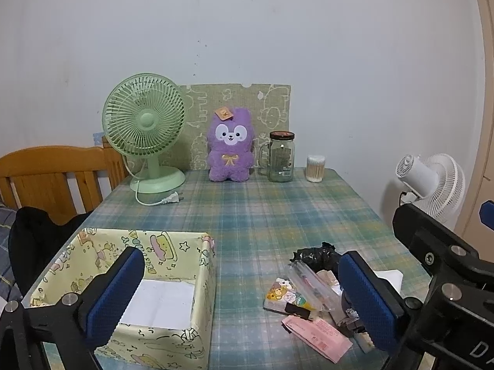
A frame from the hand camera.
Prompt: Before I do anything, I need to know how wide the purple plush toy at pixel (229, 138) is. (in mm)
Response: Looks like 123 millimeters.

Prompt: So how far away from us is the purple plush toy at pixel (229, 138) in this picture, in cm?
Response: Roughly 67.0 centimeters from the viewpoint.

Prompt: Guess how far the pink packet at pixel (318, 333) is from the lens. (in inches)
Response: Close to 9.4 inches.

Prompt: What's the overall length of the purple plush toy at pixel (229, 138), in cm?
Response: Around 17.7 centimeters, longest side.

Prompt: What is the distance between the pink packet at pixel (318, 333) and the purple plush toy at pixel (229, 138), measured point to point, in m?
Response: About 0.544 meters, straight-line.

